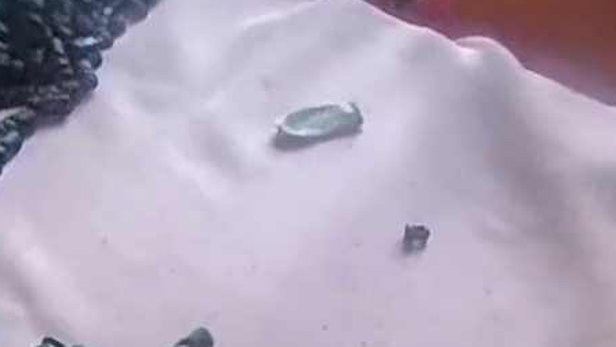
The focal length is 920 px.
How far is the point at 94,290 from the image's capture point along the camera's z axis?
50.4 centimetres

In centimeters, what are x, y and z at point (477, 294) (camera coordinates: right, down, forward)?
(9.4, 6.7, 50.5)

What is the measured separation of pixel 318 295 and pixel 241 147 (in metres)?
0.15

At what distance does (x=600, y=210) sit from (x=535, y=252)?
0.160ft

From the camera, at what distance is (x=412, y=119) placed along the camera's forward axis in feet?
2.08

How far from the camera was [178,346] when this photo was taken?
45.6cm

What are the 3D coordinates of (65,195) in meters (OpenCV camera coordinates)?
(-0.147, 0.013, 0.564)

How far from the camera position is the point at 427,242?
1.775 feet

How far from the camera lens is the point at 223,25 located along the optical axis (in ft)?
2.35

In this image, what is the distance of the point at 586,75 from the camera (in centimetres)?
148.7

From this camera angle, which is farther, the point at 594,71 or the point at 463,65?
the point at 594,71

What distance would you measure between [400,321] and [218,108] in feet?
0.75

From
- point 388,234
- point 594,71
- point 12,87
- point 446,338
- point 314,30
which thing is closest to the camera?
point 446,338

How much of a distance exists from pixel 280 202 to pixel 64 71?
7.61 inches

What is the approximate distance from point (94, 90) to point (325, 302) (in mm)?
249

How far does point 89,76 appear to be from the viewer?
65.9 centimetres

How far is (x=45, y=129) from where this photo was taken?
61.4cm

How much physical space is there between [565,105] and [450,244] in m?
0.16

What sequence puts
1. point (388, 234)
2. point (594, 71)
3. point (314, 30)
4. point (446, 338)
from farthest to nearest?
point (594, 71), point (314, 30), point (388, 234), point (446, 338)

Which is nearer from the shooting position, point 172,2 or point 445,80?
point 445,80

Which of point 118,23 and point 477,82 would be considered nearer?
point 477,82

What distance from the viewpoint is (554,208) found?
1.801 feet

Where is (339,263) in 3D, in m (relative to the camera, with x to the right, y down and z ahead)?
(0.018, 0.051, 0.526)
